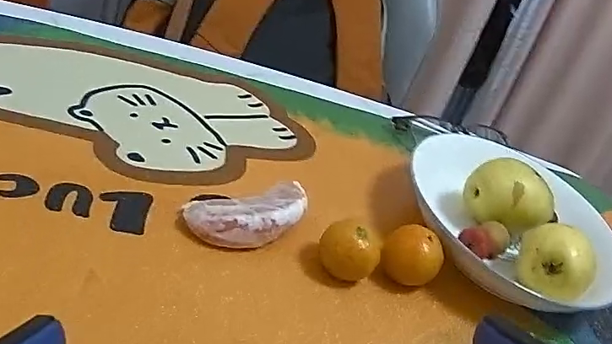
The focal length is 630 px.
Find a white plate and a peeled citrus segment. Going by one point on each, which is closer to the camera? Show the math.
White plate: pixel (443, 159), depth ≈ 51.3 cm
Peeled citrus segment: pixel (232, 223), depth ≈ 37.9 cm
Depths: 37.9 < 51.3
Closer to the camera: peeled citrus segment
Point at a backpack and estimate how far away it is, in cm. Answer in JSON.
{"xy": [274, 3], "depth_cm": 82.2}
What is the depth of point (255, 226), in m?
0.383
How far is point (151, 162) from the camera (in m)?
0.436
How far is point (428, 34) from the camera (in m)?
0.875
